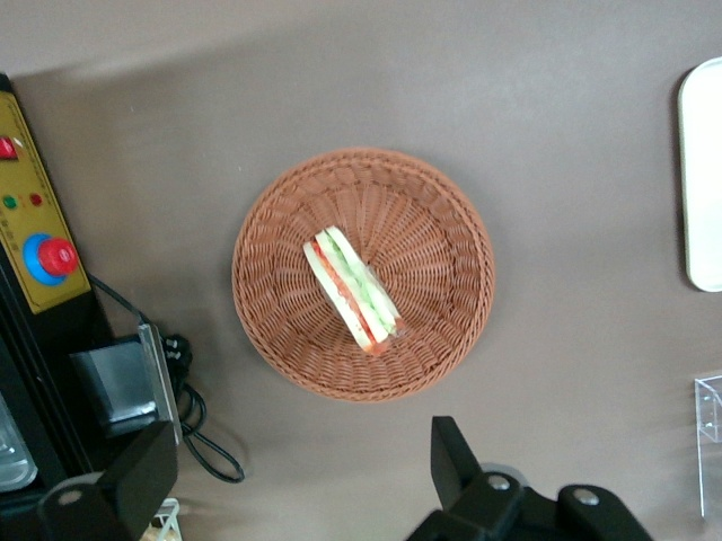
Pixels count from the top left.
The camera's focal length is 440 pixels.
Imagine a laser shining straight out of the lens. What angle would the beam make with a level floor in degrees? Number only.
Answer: 76
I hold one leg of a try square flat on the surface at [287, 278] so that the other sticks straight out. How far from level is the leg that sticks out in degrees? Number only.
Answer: 86
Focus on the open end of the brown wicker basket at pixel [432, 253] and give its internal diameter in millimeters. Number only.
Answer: 275
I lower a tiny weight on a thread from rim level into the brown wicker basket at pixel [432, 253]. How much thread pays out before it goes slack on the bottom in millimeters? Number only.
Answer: 42
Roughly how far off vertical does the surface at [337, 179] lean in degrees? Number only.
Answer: 31
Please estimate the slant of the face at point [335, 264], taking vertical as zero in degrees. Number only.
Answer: 42
